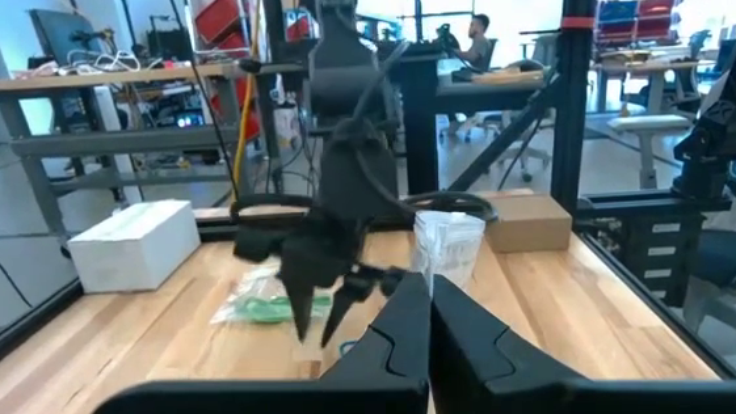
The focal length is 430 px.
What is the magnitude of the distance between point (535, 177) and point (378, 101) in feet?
10.511

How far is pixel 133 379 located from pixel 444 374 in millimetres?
455

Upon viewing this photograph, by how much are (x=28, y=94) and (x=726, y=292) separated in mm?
3100

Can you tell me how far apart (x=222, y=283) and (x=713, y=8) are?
522.6 centimetres

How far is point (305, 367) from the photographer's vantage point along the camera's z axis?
425 millimetres

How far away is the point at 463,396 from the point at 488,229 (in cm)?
62.1

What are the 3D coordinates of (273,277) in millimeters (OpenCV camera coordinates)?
(-133, 100, 608)

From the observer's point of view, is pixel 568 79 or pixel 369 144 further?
pixel 568 79

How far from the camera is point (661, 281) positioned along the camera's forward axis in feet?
2.359

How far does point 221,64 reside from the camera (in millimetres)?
2047

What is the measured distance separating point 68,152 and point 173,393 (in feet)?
9.416

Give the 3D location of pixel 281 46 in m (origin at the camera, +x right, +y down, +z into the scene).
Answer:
(-0.213, -0.398, 1.078)

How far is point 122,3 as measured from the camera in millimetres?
4437

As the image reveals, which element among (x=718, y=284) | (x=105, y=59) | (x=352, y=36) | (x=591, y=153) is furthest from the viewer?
(x=591, y=153)

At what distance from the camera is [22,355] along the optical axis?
1.602ft

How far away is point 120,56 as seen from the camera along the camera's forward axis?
2289 mm

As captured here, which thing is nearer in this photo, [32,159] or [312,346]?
[312,346]

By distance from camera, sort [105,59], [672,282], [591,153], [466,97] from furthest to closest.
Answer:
[591,153]
[105,59]
[466,97]
[672,282]

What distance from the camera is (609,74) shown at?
4.006 m

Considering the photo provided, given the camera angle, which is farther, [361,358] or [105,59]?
[105,59]

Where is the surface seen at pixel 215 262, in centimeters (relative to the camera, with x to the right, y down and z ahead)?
(-23.7, 8.8, 67.5)

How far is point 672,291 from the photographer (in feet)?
2.384

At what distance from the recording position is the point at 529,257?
1.957 ft
